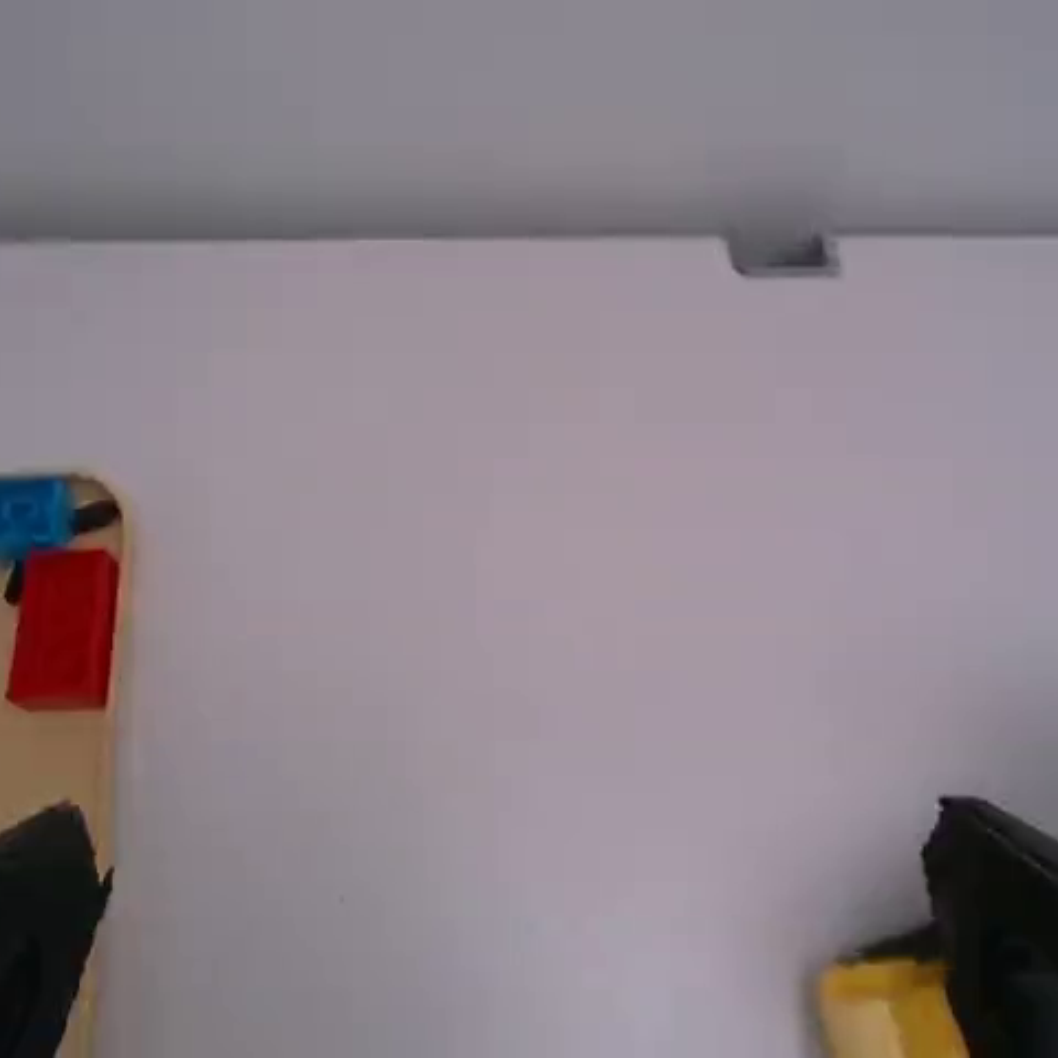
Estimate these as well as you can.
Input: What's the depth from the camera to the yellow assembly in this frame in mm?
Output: about 303 mm
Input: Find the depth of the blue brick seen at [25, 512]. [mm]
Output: about 370 mm
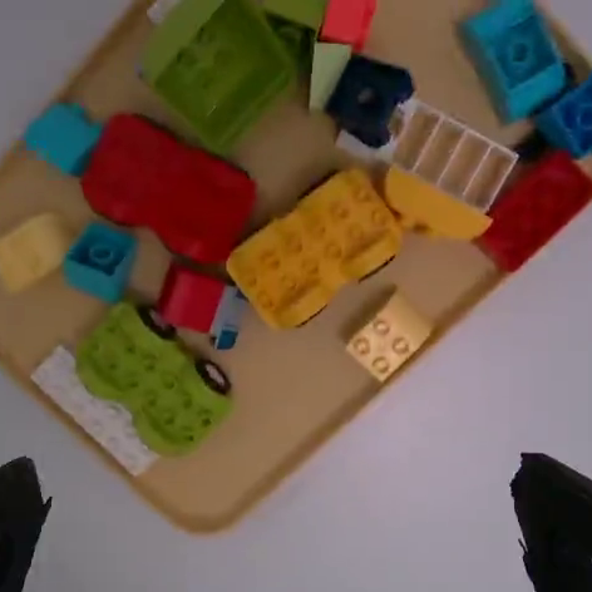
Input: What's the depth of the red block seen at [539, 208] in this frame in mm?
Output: about 275 mm
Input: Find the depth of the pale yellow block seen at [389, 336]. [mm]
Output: about 292 mm
